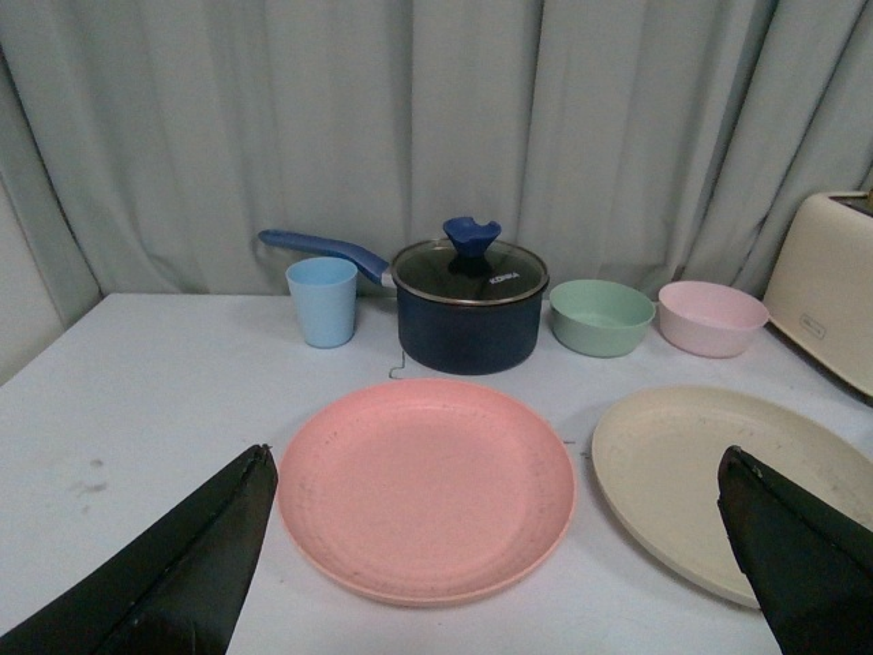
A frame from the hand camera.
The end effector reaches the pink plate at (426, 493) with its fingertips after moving 1.6 centimetres left, 25.4 centimetres down and 23.4 centimetres forward.
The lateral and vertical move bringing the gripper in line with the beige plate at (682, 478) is 19.2 centimetres right and 25.1 centimetres down.
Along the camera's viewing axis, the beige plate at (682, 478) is 44.0 centimetres out.
